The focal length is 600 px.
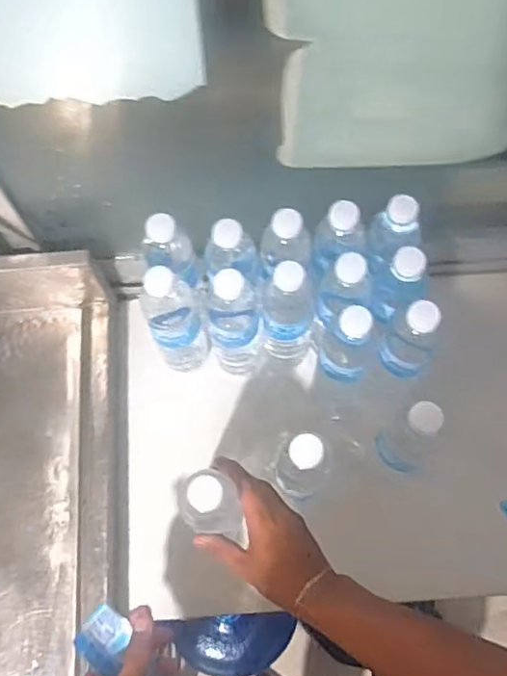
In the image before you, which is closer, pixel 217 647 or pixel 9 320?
pixel 9 320

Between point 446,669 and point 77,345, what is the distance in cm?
55.4

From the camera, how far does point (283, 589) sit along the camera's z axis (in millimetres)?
552

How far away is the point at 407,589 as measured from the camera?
2.330ft

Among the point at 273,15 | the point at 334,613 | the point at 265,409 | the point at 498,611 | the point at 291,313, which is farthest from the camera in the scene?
the point at 498,611

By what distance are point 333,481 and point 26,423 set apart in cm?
39.0

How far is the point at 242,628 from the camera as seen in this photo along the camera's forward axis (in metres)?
1.067

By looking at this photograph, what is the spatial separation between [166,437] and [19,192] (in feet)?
1.104

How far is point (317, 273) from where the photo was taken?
0.686 m

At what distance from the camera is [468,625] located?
1.469 meters

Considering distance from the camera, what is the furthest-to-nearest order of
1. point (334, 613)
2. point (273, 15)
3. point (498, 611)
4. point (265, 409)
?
point (498, 611) → point (265, 409) → point (334, 613) → point (273, 15)

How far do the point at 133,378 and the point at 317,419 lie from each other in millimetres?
248

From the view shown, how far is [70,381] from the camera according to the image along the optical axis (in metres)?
0.755

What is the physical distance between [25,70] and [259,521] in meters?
0.452

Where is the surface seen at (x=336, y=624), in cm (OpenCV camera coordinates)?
(7.5, 25.8, 52.1)

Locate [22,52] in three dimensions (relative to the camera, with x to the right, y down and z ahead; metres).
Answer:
(-0.191, -0.236, 0.510)

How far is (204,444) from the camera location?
762 mm

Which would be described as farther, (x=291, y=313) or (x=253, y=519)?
(x=291, y=313)

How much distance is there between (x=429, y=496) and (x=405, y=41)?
1.655 feet

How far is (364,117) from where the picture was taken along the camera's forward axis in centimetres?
59.0

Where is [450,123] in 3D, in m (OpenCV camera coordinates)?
(0.198, -0.214, 0.610)

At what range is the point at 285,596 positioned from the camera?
0.550 m

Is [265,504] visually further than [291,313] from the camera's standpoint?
No
